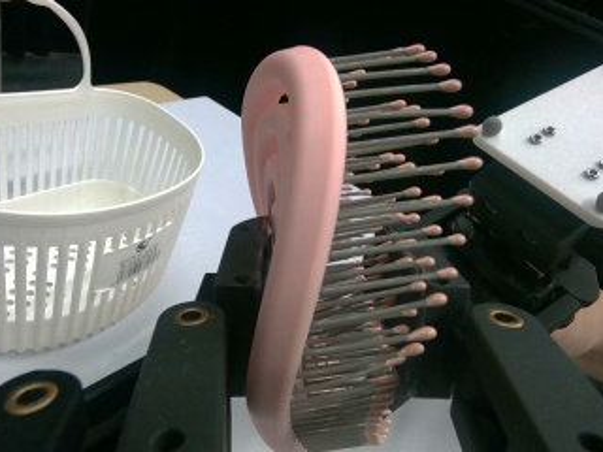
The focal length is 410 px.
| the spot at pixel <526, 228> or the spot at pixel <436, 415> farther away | the spot at pixel <436, 415> |
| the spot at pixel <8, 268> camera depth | 18.0cm |
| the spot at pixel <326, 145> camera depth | 6.1cm |
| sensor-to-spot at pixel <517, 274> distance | 17.6cm |
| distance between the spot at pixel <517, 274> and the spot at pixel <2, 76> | 220.2cm |
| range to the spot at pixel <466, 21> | 111.4cm |
